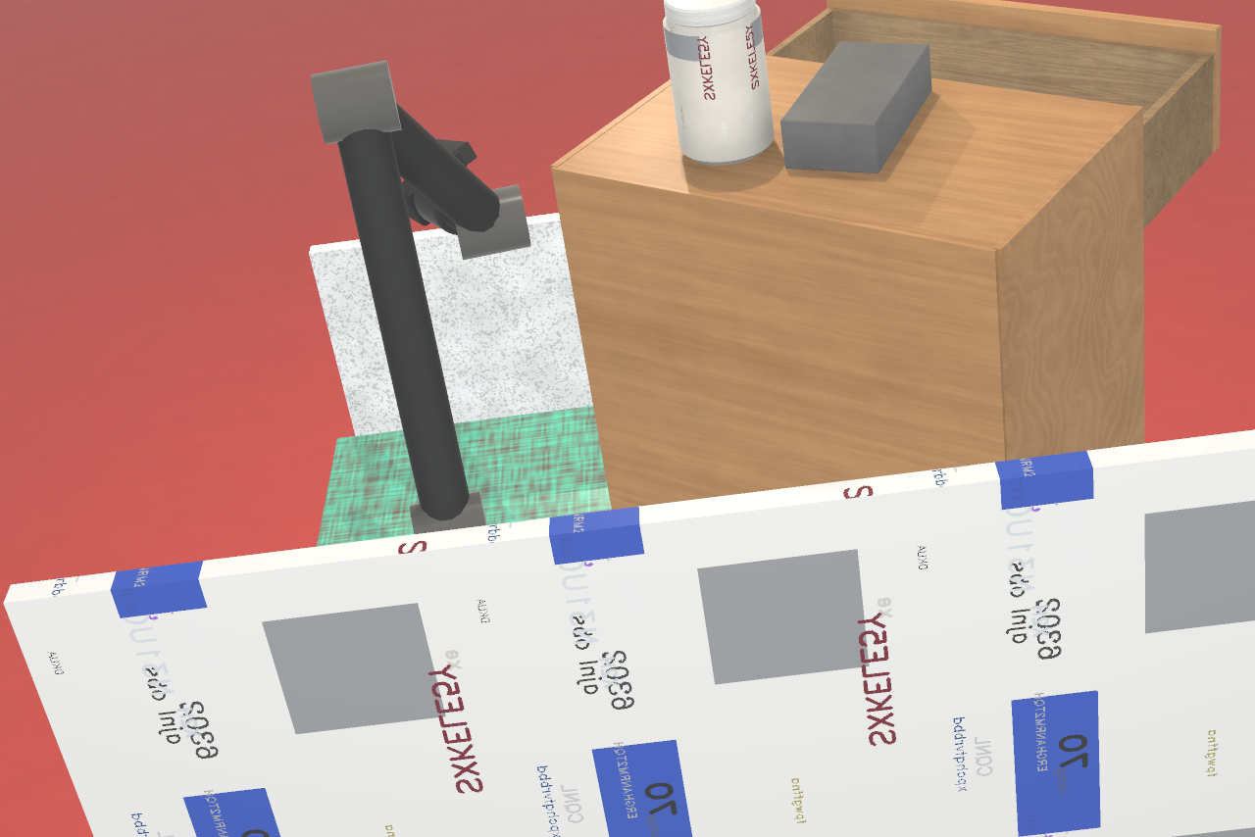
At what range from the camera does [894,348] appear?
62.33 inches

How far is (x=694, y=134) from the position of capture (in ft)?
5.409

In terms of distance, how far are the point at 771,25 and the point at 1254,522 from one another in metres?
3.984

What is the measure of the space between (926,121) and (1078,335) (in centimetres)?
21.8

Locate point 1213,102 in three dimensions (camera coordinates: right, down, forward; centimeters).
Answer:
(52.1, -28.1, 180.7)

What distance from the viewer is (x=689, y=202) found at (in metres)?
1.630

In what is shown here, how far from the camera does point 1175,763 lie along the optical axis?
4.644 feet

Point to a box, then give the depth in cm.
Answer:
[857,107], 161.6 cm

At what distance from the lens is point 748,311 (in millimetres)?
1654

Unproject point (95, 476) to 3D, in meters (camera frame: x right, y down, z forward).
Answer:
(-0.990, 0.109, 3.778)

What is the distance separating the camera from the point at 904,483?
1.295m

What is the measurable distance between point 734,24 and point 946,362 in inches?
12.36

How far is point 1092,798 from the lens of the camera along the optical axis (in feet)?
4.699

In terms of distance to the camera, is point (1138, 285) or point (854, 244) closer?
point (854, 244)

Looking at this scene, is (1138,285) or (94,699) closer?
(94,699)

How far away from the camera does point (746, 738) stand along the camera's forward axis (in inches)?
55.01

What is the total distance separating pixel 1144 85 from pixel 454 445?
716mm

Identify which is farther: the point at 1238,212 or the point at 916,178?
the point at 1238,212
